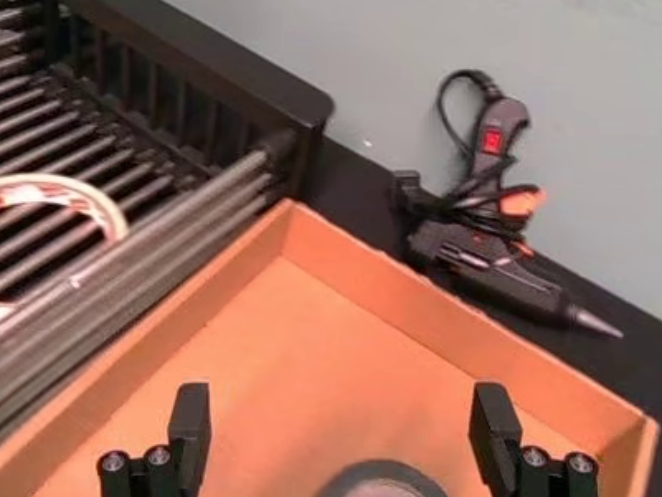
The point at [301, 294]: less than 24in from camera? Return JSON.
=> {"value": true}
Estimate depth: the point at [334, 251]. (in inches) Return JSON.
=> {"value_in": 13.4}
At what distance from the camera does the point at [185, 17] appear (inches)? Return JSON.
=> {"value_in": 14.0}
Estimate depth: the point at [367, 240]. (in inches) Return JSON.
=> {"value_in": 15.4}
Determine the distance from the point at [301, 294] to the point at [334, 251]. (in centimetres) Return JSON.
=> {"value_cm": 3.0}
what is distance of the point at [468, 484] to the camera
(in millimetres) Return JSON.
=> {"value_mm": 294}
